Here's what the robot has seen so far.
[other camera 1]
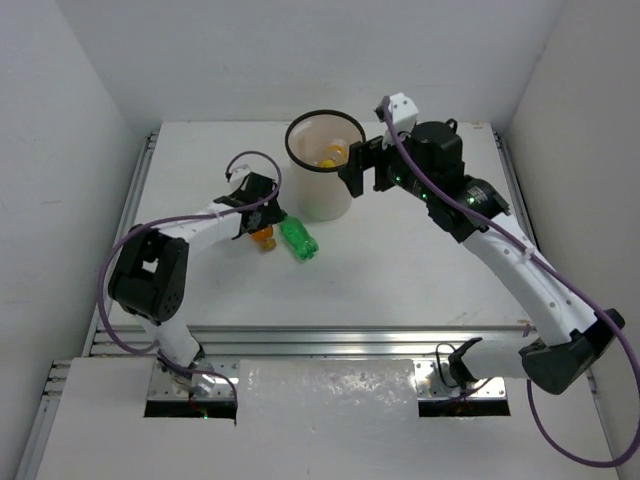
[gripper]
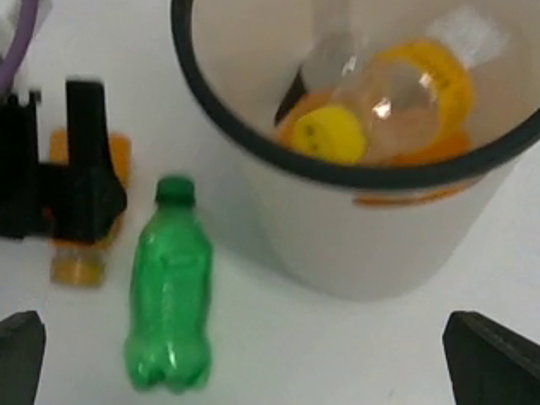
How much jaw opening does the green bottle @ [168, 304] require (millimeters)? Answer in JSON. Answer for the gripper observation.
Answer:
{"result_mm": 59}
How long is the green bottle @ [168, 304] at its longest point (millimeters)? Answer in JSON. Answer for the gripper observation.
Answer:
{"result_mm": 157}
